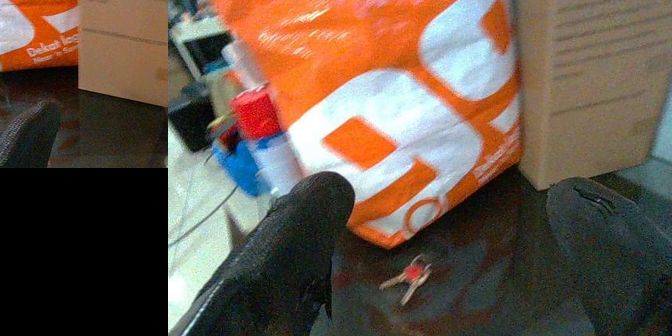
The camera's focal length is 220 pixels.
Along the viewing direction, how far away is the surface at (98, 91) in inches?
16.1 inches
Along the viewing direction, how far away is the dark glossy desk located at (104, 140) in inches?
13.1 inches
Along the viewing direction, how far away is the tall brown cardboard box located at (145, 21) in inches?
12.1 inches
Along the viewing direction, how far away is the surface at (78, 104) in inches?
15.4 inches
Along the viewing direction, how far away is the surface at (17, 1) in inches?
14.0 inches
